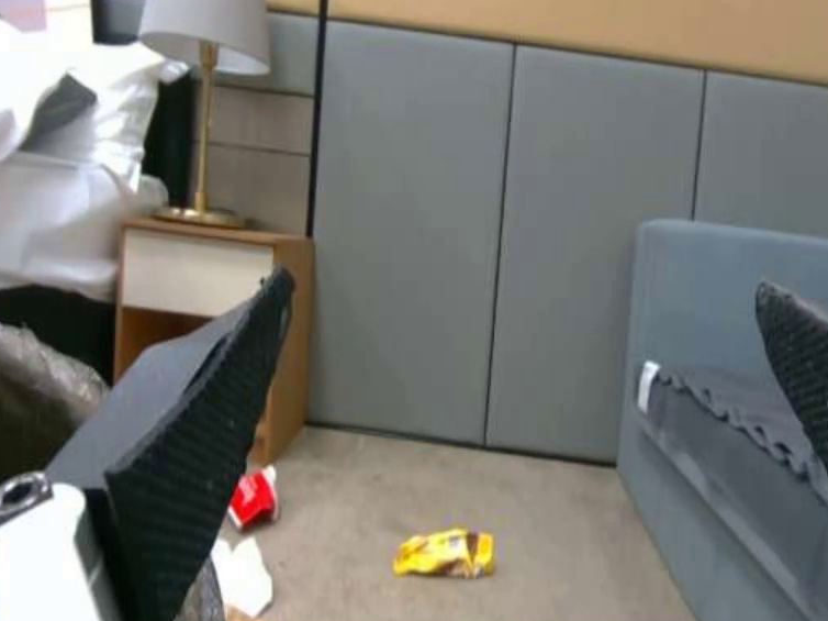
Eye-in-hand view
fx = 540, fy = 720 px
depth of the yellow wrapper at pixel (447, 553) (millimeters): 988
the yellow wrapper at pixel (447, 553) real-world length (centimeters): 17.8
